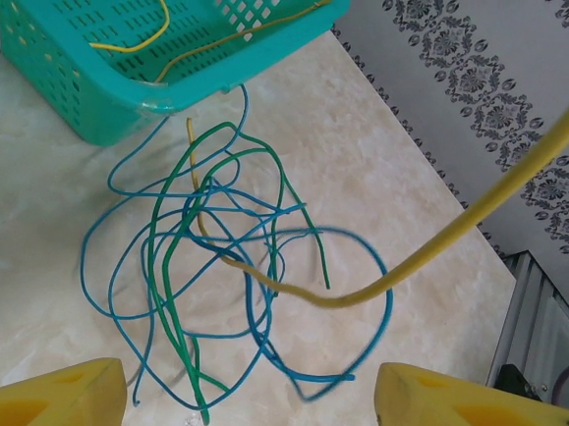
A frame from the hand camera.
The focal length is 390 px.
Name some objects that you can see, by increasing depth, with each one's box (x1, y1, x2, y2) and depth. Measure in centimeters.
green wire: [147, 122, 330, 425]; 25.0 cm
blue wire: [80, 85, 393, 410]; 30.7 cm

